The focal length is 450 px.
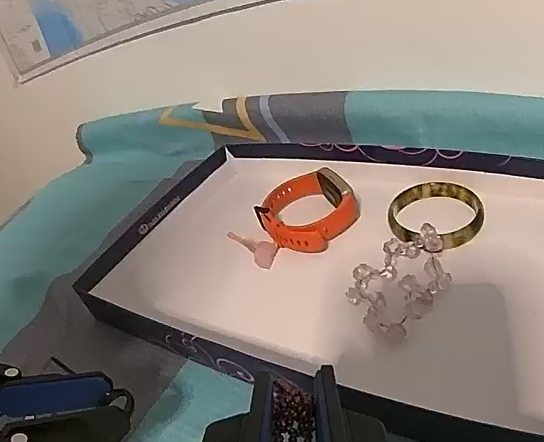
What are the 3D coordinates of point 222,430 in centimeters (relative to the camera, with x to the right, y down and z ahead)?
(-1.1, 4.6, 8.9)

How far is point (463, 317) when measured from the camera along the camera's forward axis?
0.677 feet

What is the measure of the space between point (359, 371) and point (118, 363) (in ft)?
0.489

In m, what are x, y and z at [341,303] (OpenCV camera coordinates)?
(0.038, 0.045, 0.240)

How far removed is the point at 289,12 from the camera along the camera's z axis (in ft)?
1.233

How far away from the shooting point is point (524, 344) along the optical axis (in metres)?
0.181

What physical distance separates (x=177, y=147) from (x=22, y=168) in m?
0.601

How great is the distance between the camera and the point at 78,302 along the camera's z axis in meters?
0.316

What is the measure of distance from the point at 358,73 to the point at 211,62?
167 mm

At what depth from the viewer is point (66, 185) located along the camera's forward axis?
545 mm

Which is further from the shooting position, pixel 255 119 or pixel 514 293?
pixel 255 119

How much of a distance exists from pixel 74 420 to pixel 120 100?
0.505m

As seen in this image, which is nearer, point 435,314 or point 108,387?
point 108,387

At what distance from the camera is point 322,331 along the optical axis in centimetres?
22.8

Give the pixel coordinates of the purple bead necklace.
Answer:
(293,437)

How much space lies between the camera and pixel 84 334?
0.286m

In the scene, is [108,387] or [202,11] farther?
[202,11]

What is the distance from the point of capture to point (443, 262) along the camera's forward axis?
0.789 feet
